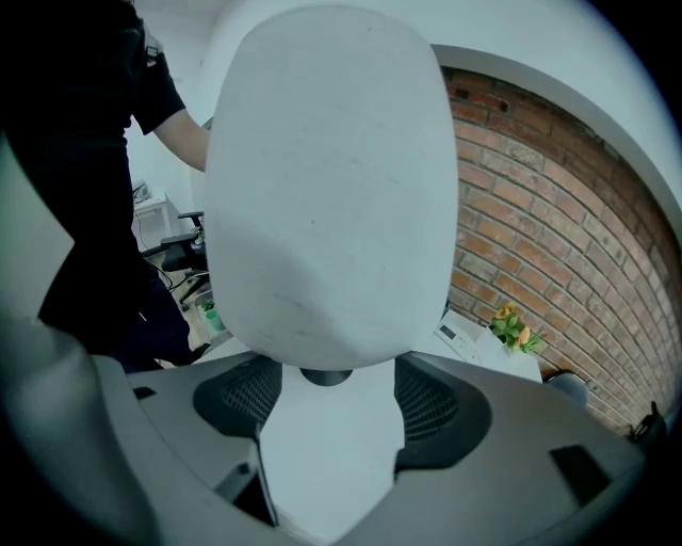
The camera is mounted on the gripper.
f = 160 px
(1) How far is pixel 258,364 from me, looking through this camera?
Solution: about 65 millimeters
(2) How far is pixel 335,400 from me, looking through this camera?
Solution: about 221 millimeters
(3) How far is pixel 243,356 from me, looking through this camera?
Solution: about 68 millimeters
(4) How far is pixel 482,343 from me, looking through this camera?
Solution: about 325 millimeters
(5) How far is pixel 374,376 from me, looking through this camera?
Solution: about 265 millimeters
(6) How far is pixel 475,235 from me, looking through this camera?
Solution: about 376 millimeters
